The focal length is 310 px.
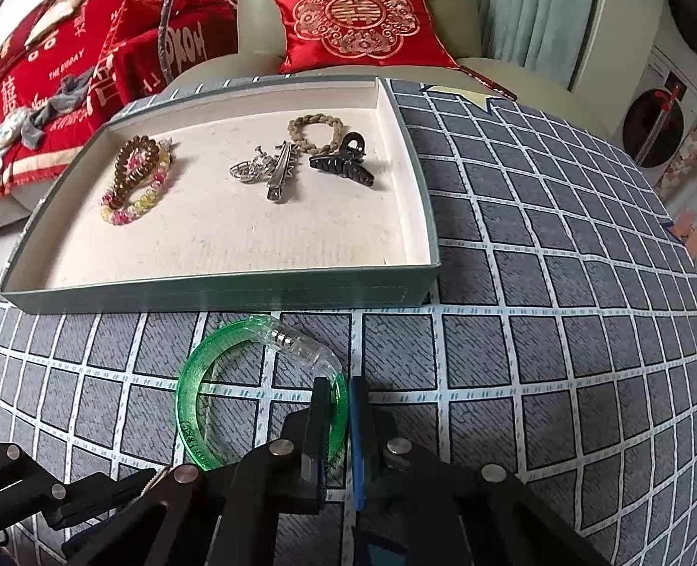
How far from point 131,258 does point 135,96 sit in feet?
2.357

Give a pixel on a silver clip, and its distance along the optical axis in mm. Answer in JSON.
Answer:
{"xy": [269, 168], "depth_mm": 198}

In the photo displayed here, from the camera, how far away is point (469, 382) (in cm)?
13.0

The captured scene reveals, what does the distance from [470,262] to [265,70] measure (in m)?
0.674

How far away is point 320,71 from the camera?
0.570 m

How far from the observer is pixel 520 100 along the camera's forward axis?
0.490 meters

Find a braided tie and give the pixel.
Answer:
(315,130)

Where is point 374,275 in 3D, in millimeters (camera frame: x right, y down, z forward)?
(10, -3, 122)

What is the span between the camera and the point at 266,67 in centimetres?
58.3

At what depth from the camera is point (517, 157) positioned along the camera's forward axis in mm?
231

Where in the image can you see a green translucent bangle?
(204, 369)

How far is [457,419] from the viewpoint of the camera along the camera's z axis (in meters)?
0.121

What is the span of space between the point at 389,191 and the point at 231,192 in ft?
0.336

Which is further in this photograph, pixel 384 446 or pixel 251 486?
pixel 384 446

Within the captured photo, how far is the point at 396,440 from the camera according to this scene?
0.260ft

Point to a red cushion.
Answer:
(355, 22)

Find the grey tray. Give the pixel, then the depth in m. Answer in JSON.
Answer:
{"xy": [224, 293], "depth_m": 0.129}

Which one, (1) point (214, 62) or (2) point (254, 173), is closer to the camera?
(2) point (254, 173)

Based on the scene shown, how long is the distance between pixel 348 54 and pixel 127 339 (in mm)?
708

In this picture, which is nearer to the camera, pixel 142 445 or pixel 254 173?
pixel 142 445

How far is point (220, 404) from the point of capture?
12.1cm

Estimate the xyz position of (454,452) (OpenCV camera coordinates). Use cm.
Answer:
(4.6, 7.2, 11.2)
